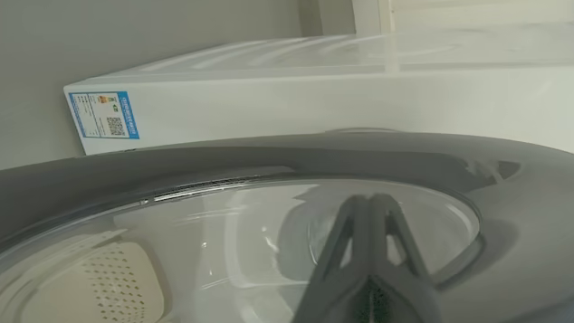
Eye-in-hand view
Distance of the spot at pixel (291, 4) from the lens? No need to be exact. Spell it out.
One hundred seven centimetres.
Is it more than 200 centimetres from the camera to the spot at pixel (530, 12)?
No.
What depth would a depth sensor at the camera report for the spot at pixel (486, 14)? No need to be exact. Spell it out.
One hundred three centimetres.
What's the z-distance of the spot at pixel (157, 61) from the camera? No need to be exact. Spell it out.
Seventy-seven centimetres.
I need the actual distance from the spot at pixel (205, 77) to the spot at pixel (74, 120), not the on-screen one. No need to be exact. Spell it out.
Twenty-two centimetres.
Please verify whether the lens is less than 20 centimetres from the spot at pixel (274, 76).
No.
